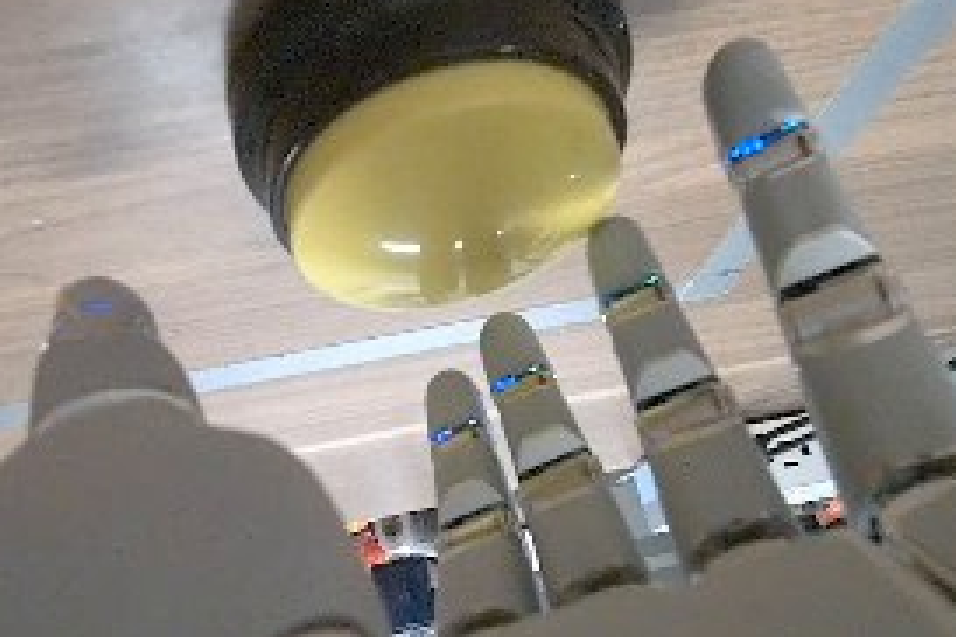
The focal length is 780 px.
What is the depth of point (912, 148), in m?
0.241
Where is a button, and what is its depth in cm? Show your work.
Position in the image: (435, 117)
Edge pixels: (261, 202), (620, 6)
Span in pixels = sqrt((620 - 261)**2 + (202 - 6)**2) = 409 px
Actual span ~ 7.8 cm
Distance from the camera = focal length * actual span / span in pixels = 780 * 7.8 / 409 = 14.9 cm
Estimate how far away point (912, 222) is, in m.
0.287
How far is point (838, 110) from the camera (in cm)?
21.4
